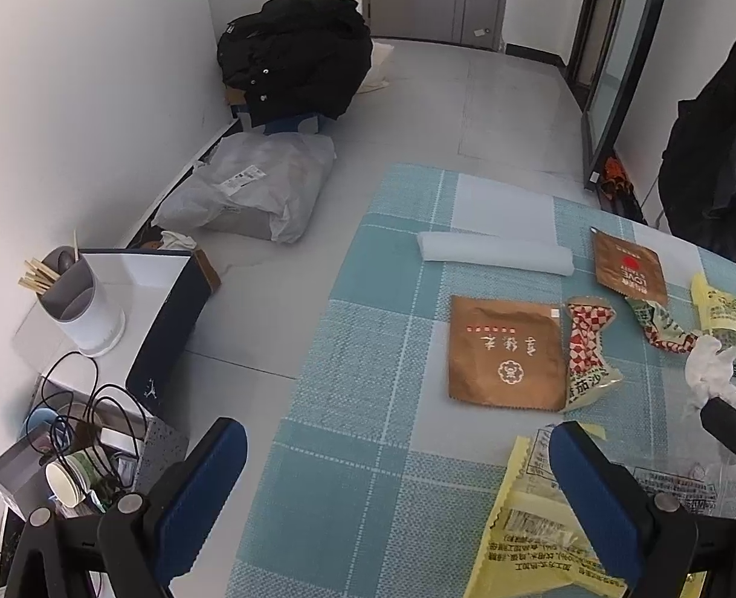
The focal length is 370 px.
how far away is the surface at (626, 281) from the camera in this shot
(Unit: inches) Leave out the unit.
7.8
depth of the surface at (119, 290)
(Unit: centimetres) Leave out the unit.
61.5
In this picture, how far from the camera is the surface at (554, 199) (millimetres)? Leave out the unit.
251
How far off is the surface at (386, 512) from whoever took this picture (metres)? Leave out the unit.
0.139
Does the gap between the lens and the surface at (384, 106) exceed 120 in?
no
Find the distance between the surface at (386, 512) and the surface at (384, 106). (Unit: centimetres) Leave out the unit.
136.1
